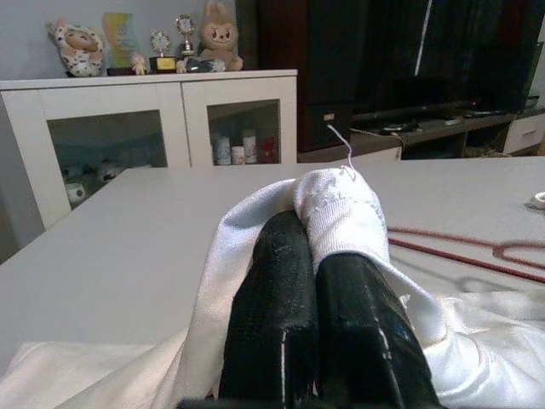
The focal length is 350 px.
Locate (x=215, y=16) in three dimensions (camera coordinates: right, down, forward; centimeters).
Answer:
(-21.2, -67.1, 122.1)

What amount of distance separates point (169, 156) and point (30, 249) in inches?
24.01

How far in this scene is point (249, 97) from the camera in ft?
3.479

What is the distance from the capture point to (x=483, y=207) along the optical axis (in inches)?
19.94

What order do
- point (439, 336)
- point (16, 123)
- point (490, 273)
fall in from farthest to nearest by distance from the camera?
point (16, 123) > point (490, 273) > point (439, 336)

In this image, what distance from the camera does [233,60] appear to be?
1.278 metres

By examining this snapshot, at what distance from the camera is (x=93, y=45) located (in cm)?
105.4

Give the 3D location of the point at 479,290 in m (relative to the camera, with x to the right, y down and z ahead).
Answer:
(0.189, 0.079, 0.317)

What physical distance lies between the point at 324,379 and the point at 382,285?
0.068 ft

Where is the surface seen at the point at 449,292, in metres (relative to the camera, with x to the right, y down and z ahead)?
(0.158, 0.080, 0.313)

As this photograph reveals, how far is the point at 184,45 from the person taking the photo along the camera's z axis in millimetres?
1198

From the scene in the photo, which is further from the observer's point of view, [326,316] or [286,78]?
[286,78]

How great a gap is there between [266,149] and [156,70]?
45.4cm

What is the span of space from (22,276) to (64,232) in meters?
0.117

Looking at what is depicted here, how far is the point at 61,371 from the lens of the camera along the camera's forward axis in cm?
21.2

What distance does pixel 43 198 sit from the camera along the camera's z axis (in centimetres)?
85.0

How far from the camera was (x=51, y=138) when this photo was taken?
32.80 inches

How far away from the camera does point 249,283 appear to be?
67 millimetres

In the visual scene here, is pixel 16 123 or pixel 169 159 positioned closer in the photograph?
pixel 16 123

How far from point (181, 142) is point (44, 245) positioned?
0.618 metres

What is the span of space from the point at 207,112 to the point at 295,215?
0.987m

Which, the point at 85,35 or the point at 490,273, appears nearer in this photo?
the point at 490,273

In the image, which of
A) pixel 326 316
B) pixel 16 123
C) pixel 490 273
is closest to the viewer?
pixel 326 316
